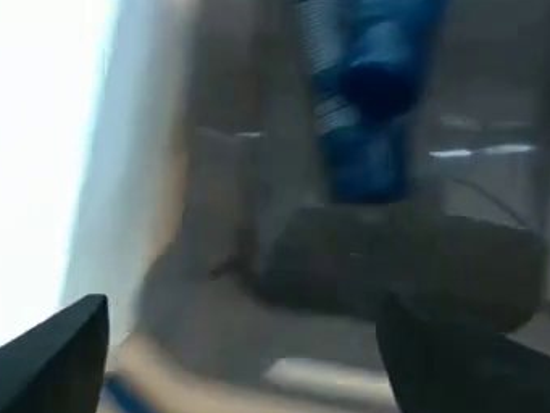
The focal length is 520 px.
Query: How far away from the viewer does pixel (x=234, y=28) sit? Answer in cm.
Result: about 24.2 centimetres
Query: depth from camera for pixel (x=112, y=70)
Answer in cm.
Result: about 21.4 centimetres
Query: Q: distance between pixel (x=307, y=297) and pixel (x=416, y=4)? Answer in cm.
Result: about 12.1 centimetres
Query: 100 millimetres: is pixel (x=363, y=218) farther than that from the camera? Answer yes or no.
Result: yes
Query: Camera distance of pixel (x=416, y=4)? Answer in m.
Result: about 0.194 metres
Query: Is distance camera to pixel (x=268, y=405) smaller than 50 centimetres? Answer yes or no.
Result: yes
